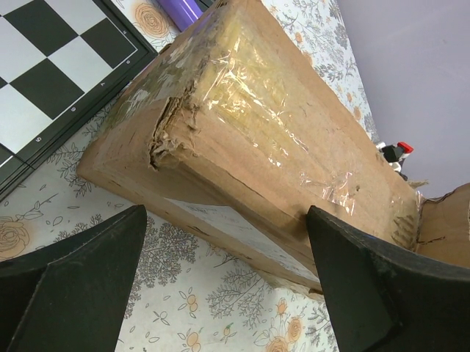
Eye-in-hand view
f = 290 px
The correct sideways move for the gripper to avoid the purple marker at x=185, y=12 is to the right.
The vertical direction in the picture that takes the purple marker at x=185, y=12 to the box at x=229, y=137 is down.
